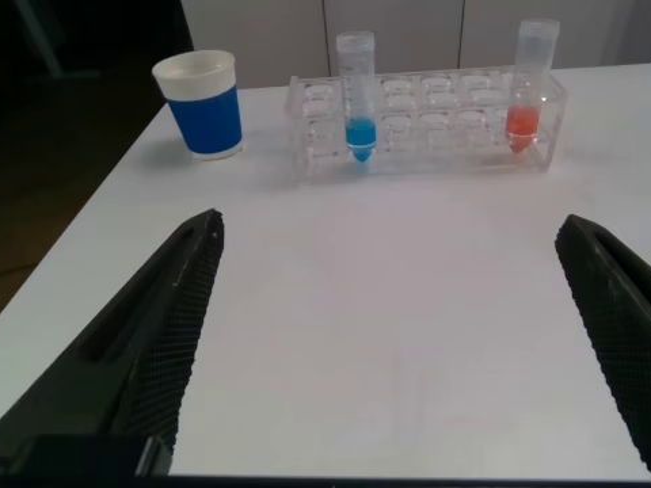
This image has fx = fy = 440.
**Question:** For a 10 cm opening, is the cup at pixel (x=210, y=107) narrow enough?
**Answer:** yes

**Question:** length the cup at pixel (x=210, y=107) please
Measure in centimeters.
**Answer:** The object referred to as the cup at pixel (x=210, y=107) is roughly 10.8 cm long.

